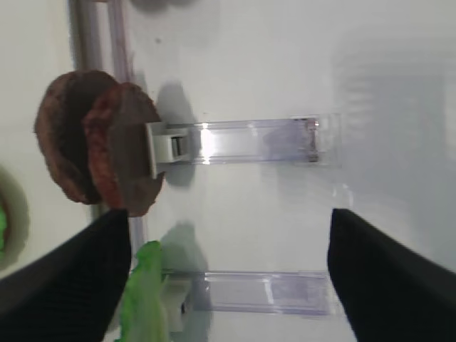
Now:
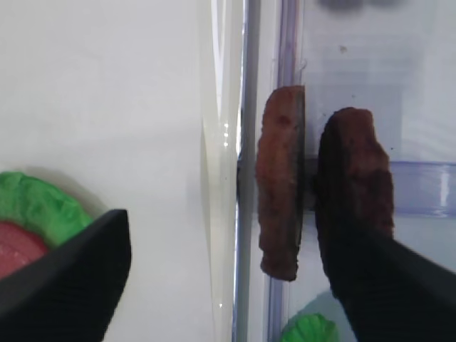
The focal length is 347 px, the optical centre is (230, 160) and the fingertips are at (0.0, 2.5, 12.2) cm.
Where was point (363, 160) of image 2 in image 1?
[94, 113]
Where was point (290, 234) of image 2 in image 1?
[58, 165]
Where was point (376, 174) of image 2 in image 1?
[94, 121]
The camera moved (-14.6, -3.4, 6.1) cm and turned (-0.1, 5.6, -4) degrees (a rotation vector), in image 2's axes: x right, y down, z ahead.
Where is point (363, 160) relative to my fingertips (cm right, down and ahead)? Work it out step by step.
Same point in image 1: (94, 113)
Lens distortion: small
With the camera's turn undone = (94, 113) rotated by (0.1, -5.6, 4) degrees = (57, 99)
Shift in x = 57 - 363 = -306 px
Pixels from centre = 57 - 230 = -173 px
Depth = (focal length * move right - pixels from centre * move ahead) / shift = (347 * (-14.6) - (-173) * 6.1) / (-306) = (-5066.2 - (-1055.3)) / (-306) = -4010.9 / (-306) = 13.1 cm
Right of the camera = (x - centre x) * depth / focal length = (363 - 230) * 13.1 / 347 = 5.0 cm
Down from the camera = (y - centre y) * depth / focal length = (160 - 160) * 13.1 / 347 = 0.0 cm
Offset = (right, down, depth) - fingertips = (5.0, 0.0, 13.1) - (0.0, 2.5, 12.2) = (5.0, -2.5, 0.9) cm
Between the fingers? no
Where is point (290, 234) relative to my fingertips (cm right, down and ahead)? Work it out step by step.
Same point in image 1: (58, 165)
Lens distortion: small
With the camera's turn undone = (58, 165) rotated by (0.1, -5.6, 4) degrees = (14, 151)
Shift in x = 14 - 290 = -276 px
Pixels from centre = 14 - 230 = -216 px
Depth = (focal length * move right - pixels from centre * move ahead) / shift = (347 * (-14.6) - (-216) * 6.1) / (-276) = (-5066.2 - (-1317.6)) / (-276) = -3748.6 / (-276) = 13.6 cm
Right of the camera = (x - centre x) * depth / focal length = (290 - 230) * 13.6 / 347 = 2.4 cm
Down from the camera = (y - centre y) * depth / focal length = (234 - 160) * 13.6 / 347 = 2.9 cm
Offset = (right, down, depth) - fingertips = (2.4, 2.9, 13.6) - (0.0, 2.5, 12.2) = (2.4, 0.4, 1.4) cm
Between the fingers? maybe
